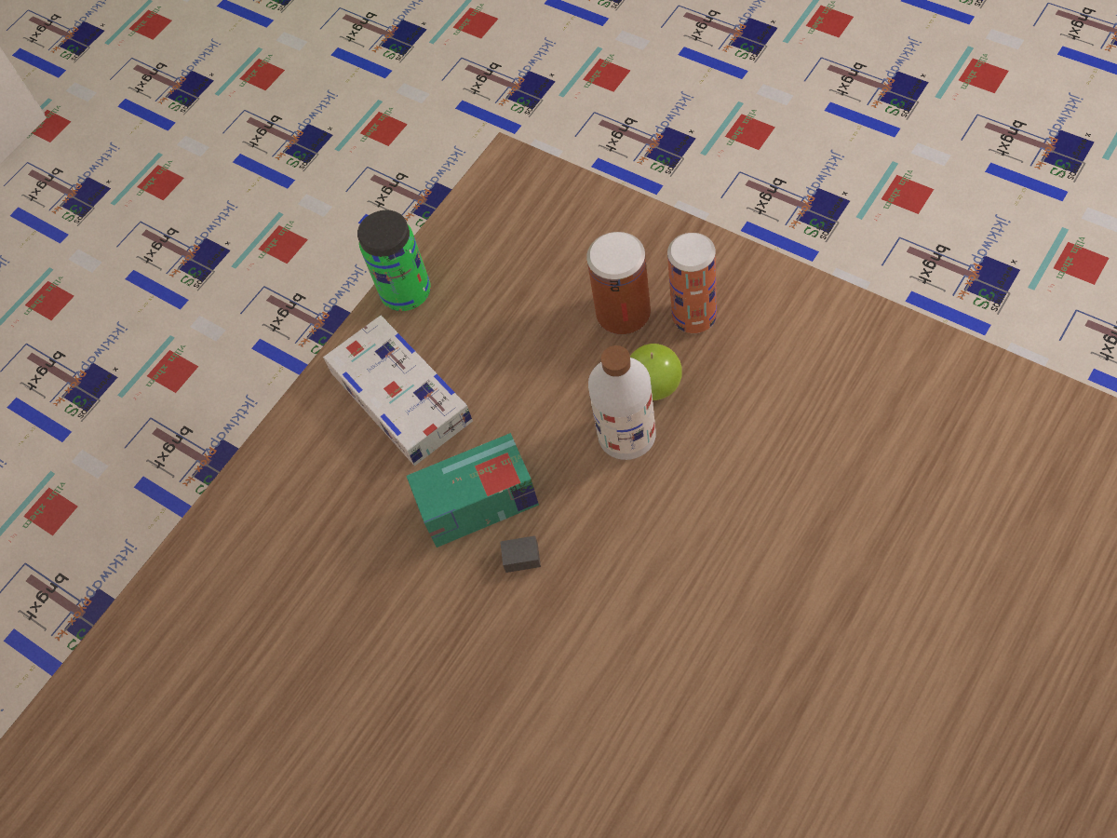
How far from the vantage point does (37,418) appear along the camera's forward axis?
2.35m

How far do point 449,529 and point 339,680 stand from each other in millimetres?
198

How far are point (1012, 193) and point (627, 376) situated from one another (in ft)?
4.26

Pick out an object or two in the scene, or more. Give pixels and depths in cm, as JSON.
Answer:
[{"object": "box", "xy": [398, 389], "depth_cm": 149.3}]

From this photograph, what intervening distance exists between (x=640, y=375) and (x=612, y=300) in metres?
0.15

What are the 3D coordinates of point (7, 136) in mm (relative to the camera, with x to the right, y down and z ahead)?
(-1136, -583, 2654)

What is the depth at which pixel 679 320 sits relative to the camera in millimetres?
1511

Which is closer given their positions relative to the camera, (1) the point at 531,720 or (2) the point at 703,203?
(1) the point at 531,720

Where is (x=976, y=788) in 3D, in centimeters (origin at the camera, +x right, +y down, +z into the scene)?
(40.3, 35.5, 123.9)

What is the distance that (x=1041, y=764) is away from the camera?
1242 mm

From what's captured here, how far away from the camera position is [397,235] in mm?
1491

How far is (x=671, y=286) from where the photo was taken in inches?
57.74

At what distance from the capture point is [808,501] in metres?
1.41

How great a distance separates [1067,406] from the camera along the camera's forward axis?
1.43 m

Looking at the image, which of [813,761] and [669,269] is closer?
[813,761]

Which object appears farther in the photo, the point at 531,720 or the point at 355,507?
the point at 355,507

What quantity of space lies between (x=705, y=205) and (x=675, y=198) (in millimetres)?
58

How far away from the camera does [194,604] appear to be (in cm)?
143.2
